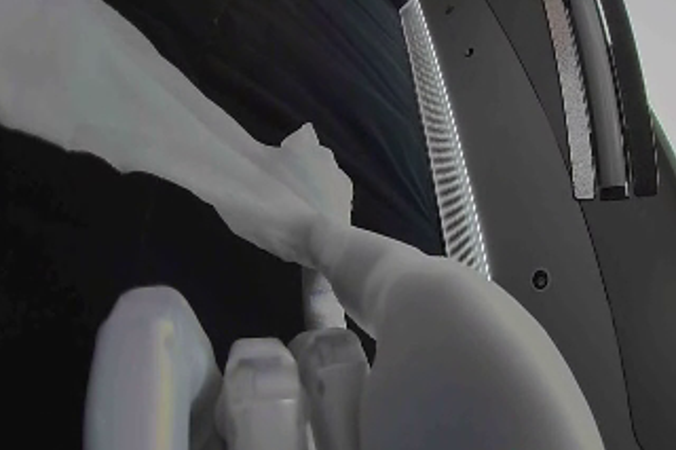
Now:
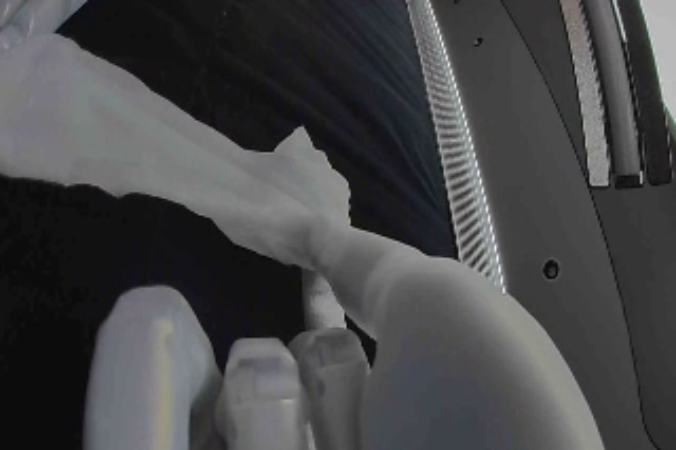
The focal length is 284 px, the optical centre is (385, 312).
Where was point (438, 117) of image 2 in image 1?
[429, 129]
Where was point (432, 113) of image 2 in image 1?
[423, 124]
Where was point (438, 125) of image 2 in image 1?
[429, 138]
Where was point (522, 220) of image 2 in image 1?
[511, 230]
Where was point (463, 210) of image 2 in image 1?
[453, 219]
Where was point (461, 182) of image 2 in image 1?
[451, 193]
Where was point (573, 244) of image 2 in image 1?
[562, 254]
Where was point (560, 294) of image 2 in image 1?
[547, 305]
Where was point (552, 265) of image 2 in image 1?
[541, 275]
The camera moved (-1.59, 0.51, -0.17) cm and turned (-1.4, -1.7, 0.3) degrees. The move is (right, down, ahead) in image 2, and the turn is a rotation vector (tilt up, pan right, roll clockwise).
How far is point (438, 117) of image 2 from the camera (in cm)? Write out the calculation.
Same point in image 1: (429, 129)
Lens distortion: too large to triangulate
Depth by eye ≈ 177.7 cm
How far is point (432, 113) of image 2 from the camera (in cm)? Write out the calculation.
Same point in image 1: (423, 124)
Lens distortion: too large to triangulate
Depth by eye ≈ 181.8 cm
